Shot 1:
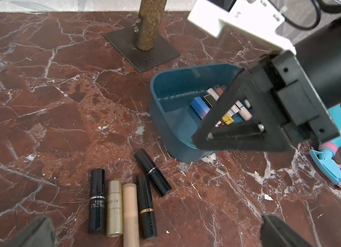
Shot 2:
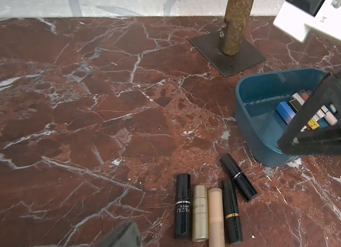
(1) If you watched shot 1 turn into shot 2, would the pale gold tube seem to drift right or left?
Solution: right
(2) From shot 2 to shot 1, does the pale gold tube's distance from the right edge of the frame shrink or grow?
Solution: grow
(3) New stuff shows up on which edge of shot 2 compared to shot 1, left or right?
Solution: left
